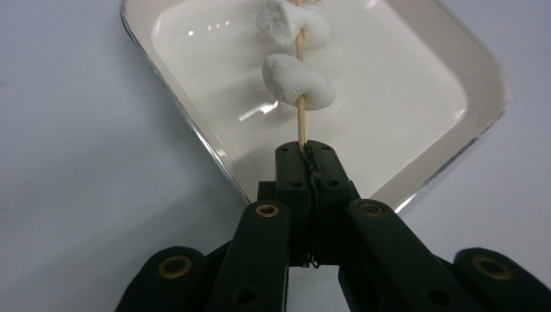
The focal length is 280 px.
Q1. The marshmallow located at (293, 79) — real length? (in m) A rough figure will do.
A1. Judging from the image, the marshmallow located at (293, 79) is about 0.03 meters long.

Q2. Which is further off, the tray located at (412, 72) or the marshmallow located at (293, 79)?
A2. Comparing the marshmallow located at (293, 79) and the tray located at (412, 72), the more distant object is the tray.

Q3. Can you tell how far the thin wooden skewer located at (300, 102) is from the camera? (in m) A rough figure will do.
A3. The camera sees the thin wooden skewer located at (300, 102) at a depth of 0.10 meters.

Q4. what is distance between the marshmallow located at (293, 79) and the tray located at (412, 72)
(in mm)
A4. Measured in 3D, the distance from the marshmallow located at (293, 79) to the tray located at (412, 72) is 104 millimeters.

